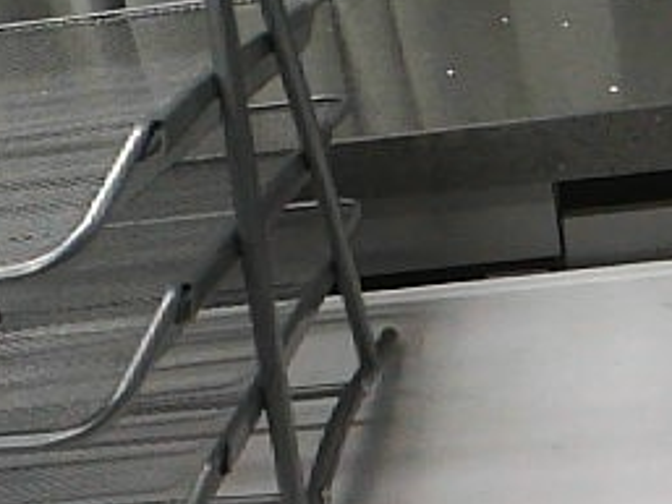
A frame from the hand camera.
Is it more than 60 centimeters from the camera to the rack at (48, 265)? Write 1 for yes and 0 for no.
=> 0
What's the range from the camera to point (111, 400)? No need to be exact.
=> 41 centimeters
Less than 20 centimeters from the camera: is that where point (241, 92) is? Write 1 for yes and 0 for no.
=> 0
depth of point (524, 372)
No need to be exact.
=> 64 centimeters
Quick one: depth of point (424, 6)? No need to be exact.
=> 119 centimeters
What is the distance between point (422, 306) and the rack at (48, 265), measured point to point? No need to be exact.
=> 37 centimeters
